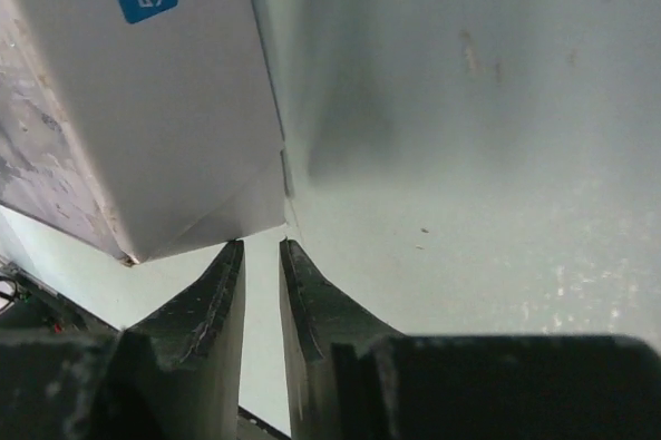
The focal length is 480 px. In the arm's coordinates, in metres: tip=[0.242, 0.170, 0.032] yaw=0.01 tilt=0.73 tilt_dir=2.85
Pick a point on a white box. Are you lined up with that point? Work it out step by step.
White box: pixel (45, 51)
Going straight down, the gripper lands at: (304, 213)
Offset right in the image ≈ -0.018 m
Offset up in the image ≈ 0.072 m
Image right, in the arm's axes = (cos(yaw), sin(yaw)) = (cos(0.01), sin(0.01)) = (1.000, 0.010)
Image up, in the arm's axes = (-sin(yaw), cos(yaw)) = (-0.010, 1.000)
Move = offset right * image right + offset up * image up = -0.018 * (1.000, 0.010) + 0.072 * (-0.010, 1.000) = (-0.019, 0.072) m
New position = tip + move = (0.242, 0.170) + (-0.019, 0.072) = (0.223, 0.242) m
Distance to move = sqrt((-0.019)^2 + 0.072^2) = 0.074 m
Lined up (within 0.02 m)? 0.074 >= 0.02, so no
